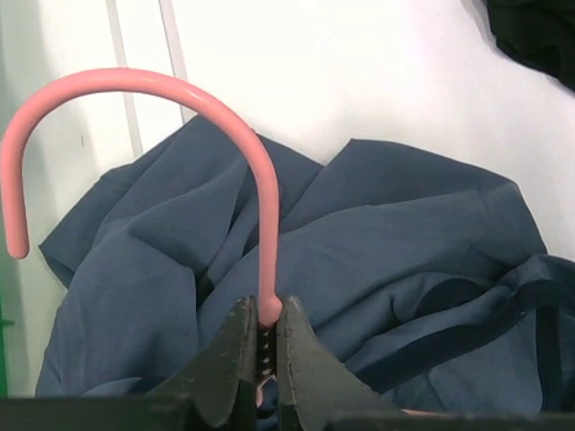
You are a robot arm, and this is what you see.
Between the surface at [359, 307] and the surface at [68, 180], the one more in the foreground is the surface at [359, 307].
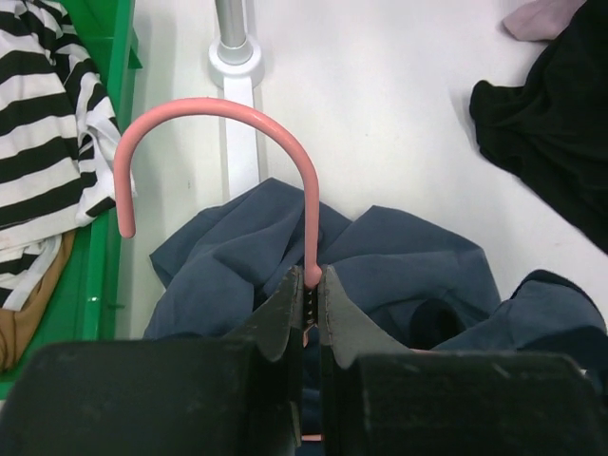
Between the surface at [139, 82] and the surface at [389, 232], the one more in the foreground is the surface at [389, 232].
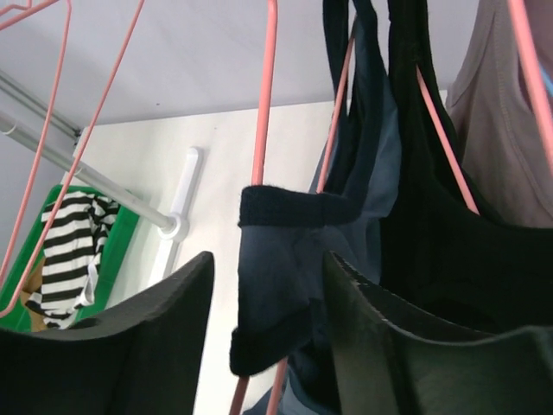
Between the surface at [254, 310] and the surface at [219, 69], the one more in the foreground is the surface at [254, 310].
